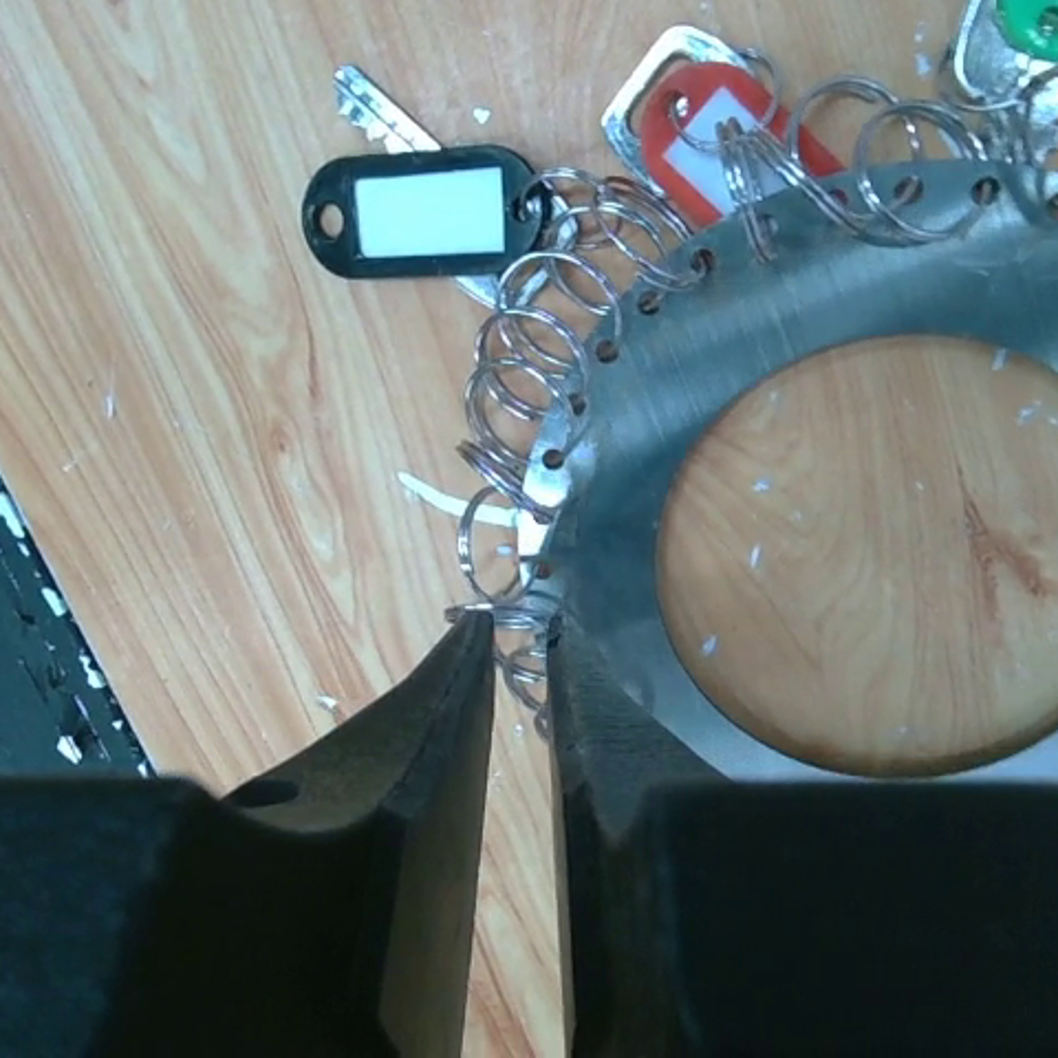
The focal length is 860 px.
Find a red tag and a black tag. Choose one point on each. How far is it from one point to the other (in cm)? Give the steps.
Red tag: pixel (717, 89), depth: about 14.0 cm
Black tag: pixel (457, 210), depth: about 15.5 cm
Offset in the image plane: about 4.7 cm
Depth offset = 15.5 - 14.0 = 1.5 cm
Total distance = sqrt(offset in the image plane^2 + depth offset^2) = sqrt(4.7^2 + 1.5^2) = 4.9 cm
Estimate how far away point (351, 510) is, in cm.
18.2
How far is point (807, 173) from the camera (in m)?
0.141
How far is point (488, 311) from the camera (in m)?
0.163
